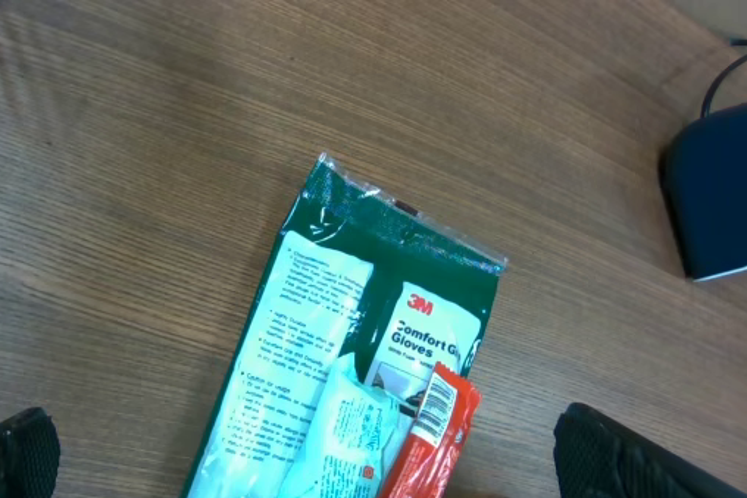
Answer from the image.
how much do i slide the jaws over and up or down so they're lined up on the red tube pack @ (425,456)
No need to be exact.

right 5 cm and down 10 cm

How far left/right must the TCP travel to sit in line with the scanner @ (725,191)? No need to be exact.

right 29 cm

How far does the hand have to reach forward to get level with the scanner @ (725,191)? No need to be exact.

24 cm

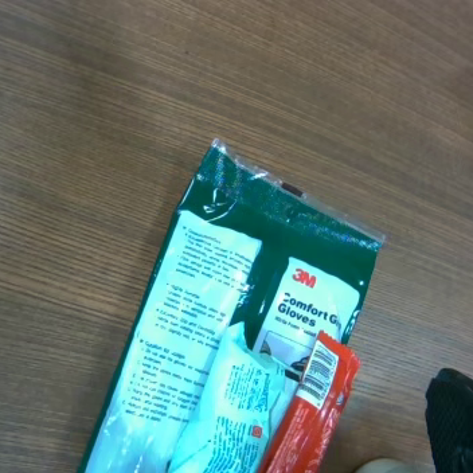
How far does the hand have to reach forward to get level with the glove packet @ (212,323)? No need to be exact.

13 cm

